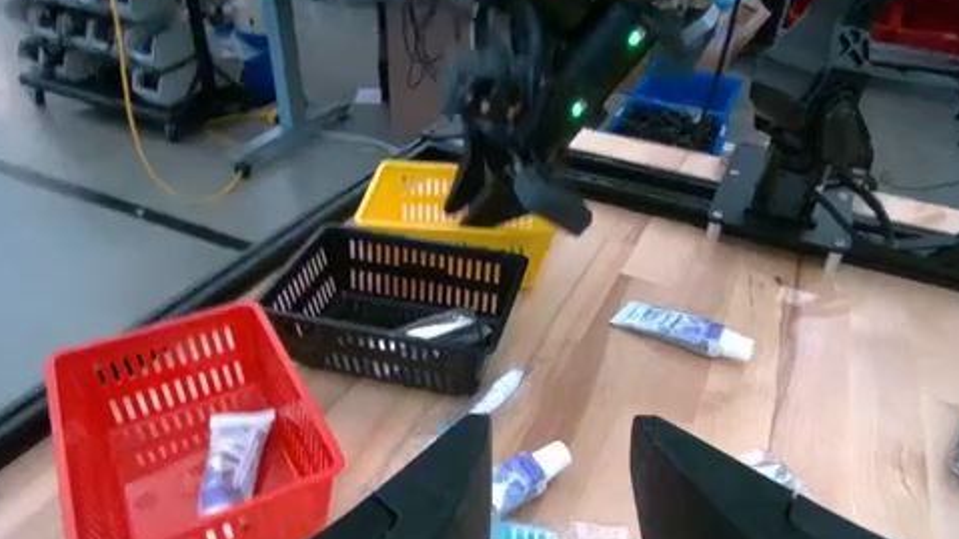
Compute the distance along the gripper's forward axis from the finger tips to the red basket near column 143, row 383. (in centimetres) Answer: About 24.1 cm, forward only.
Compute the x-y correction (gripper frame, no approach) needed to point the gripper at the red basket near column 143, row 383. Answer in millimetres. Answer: Shift 219 mm to the left and 96 mm down.
